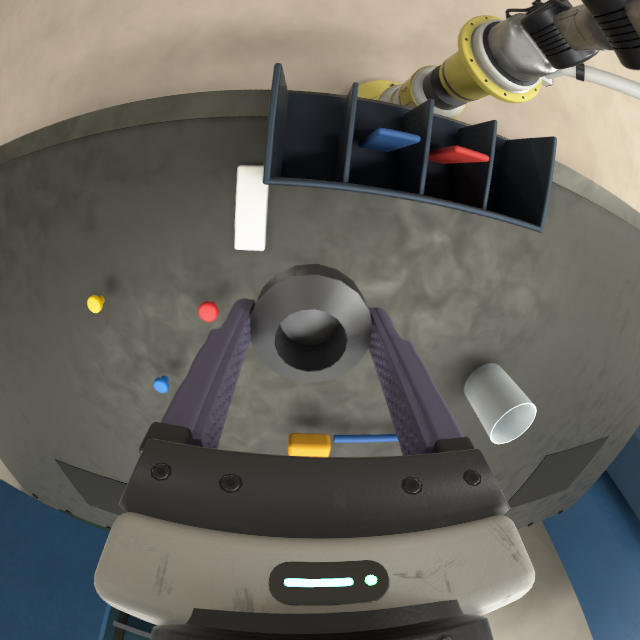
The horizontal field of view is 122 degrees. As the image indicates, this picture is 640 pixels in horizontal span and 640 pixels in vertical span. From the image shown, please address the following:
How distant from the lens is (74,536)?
1.194 meters

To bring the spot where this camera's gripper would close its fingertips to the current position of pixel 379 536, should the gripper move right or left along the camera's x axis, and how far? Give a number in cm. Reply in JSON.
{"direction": "right", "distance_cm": 1.6}

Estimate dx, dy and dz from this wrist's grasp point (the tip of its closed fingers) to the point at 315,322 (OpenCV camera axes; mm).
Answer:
(3, 3, 2)

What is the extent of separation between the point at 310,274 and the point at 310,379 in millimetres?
59

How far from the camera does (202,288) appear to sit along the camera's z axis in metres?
0.436

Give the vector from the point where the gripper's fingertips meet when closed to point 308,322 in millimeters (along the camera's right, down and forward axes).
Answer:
(-1, 3, 2)

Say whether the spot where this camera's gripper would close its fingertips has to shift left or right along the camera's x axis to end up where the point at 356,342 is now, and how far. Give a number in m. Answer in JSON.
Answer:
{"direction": "right", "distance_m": 0.024}

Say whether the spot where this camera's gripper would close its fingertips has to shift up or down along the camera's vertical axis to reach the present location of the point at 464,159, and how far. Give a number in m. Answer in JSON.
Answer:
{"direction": "up", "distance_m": 0.179}

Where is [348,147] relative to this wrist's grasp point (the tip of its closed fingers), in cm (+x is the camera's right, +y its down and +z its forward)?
(3.4, -17.4, 10.1)

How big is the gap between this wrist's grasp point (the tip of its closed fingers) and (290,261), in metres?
0.272

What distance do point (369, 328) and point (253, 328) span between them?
5.9 cm

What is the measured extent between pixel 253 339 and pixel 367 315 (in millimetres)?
59

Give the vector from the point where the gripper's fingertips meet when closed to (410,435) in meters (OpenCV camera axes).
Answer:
(0.034, 0.039, -0.080)

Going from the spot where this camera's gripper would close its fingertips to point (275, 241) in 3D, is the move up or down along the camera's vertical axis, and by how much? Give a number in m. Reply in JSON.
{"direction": "up", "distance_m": 0.109}

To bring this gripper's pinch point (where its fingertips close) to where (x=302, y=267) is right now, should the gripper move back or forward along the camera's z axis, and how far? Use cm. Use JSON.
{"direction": "back", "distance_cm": 1.8}

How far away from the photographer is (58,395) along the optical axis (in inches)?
20.89

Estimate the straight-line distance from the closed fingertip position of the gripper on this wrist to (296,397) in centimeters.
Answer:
39.6

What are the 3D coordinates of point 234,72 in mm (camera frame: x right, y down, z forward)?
(-367, -1062, 939)

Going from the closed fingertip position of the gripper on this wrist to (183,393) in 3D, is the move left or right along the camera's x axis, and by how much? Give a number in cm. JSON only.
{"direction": "left", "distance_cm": 3.8}

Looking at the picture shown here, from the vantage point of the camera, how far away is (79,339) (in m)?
0.465
